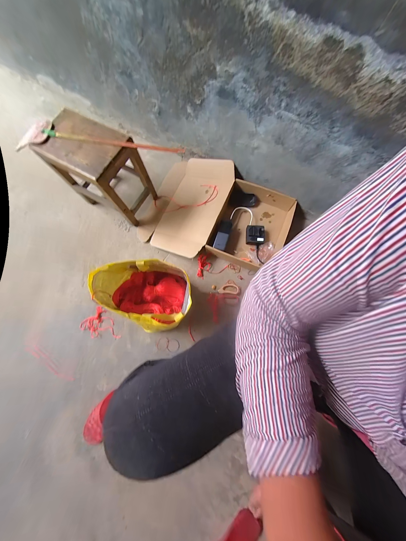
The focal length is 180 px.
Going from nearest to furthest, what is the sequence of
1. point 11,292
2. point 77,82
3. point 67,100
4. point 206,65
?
point 206,65
point 11,292
point 77,82
point 67,100

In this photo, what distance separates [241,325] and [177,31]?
2.448ft

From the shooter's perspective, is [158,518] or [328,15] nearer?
[328,15]

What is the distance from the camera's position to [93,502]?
0.563m

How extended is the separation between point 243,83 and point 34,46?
990 millimetres

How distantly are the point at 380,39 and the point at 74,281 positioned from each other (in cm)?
106.1

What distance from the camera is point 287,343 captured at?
22.2cm

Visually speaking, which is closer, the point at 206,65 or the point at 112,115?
the point at 206,65

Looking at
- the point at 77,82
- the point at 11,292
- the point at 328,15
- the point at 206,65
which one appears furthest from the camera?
the point at 77,82

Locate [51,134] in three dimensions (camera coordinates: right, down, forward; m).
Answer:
(-0.473, -0.426, 0.574)

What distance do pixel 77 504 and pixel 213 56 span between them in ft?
4.407

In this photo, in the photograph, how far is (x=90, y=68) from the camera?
718 millimetres

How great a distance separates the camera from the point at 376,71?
0.365m

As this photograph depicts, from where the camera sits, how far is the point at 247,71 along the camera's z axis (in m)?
0.478

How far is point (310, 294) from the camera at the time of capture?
20.6 centimetres

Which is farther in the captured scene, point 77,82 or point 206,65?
point 77,82

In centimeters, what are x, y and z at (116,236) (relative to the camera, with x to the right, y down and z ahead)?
(-38.1, -14.8, 81.3)

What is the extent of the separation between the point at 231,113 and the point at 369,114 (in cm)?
36.1

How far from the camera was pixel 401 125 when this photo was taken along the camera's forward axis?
16.08 inches

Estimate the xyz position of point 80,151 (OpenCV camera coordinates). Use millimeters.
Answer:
(-384, -374, 576)

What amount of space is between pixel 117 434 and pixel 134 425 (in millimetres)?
22

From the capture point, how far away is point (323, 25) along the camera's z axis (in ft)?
1.157

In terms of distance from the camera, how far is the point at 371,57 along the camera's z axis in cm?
35.5
